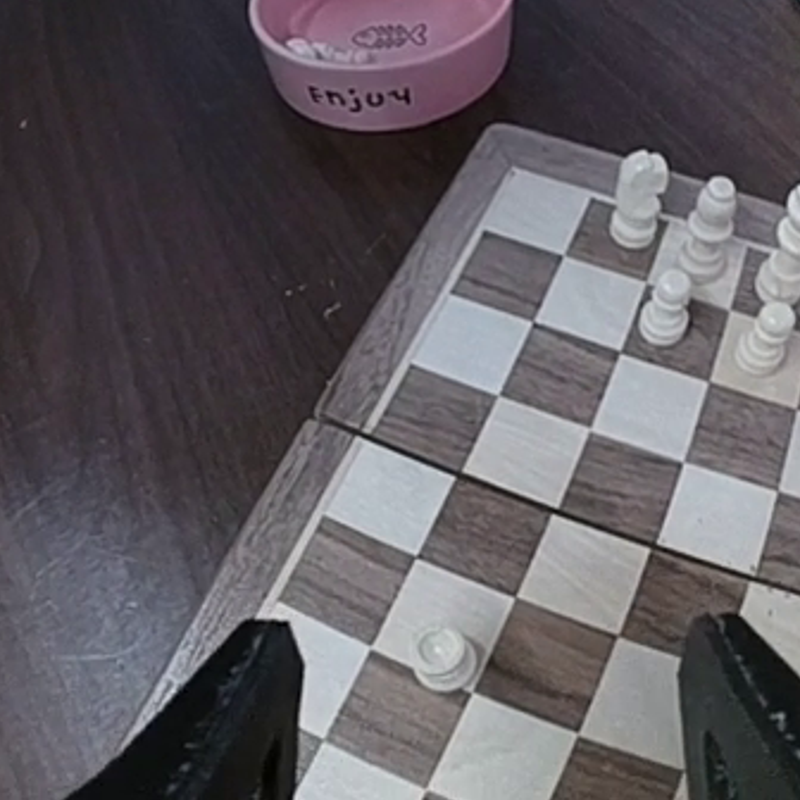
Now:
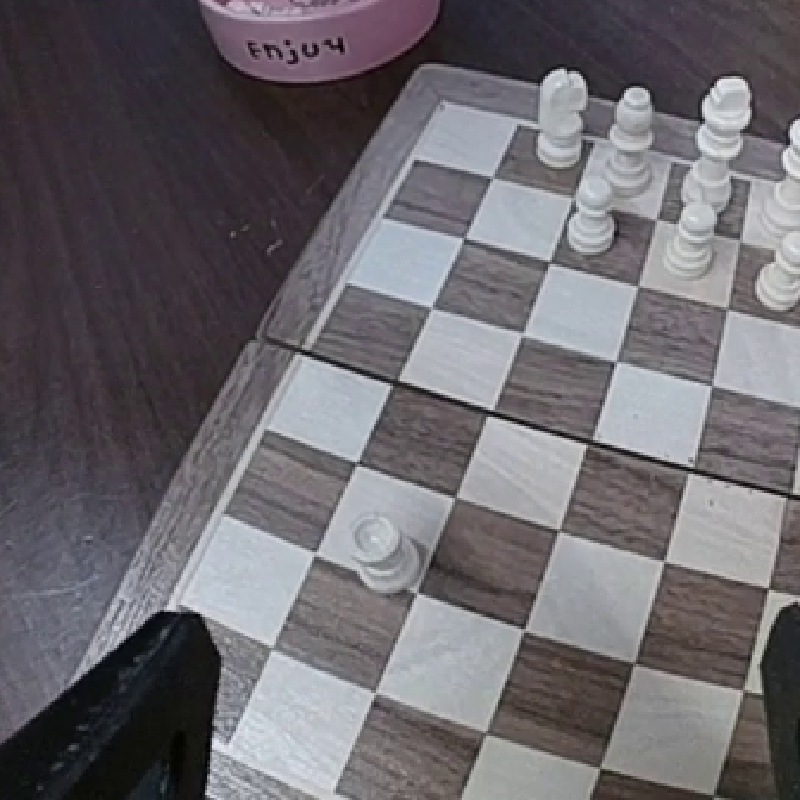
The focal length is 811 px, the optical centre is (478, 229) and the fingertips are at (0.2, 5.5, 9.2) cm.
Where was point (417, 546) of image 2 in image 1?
[475, 646]
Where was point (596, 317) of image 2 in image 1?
[666, 414]
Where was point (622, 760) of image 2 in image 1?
out of view
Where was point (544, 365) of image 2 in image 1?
[610, 463]
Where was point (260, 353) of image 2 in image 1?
[319, 434]
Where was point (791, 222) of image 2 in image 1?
out of view
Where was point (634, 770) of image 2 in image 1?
out of view
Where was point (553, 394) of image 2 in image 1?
[619, 493]
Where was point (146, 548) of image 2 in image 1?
[196, 630]
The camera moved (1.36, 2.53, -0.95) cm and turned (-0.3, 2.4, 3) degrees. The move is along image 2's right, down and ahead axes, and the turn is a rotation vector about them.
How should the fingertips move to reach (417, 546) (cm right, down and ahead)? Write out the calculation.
Match in image 1: (475, 646)
Lens distortion: too large to triangulate
Depth by eye ≈ 21.1 cm
Right of the camera ≈ -1.7 cm
Down from the camera ≈ 8.7 cm
Offset = (right, down, depth) − fingertips = (-1.7, 8.7, 21.1) − (0.2, 5.5, 9.2) = (-1.9, 3.2, 11.9) cm
Between the fingers? no
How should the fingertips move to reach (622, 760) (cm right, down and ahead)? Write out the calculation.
Match in image 1: out of view, so can't triangulate
Depth by eye ≈ 17.2 cm
Right of the camera ≈ 3.6 cm
Down from the camera ≈ 13.4 cm
Offset = (right, down, depth) − fingertips = (3.6, 13.4, 17.2) − (0.2, 5.5, 9.2) = (3.4, 7.9, 8.0) cm
Between the fingers? no
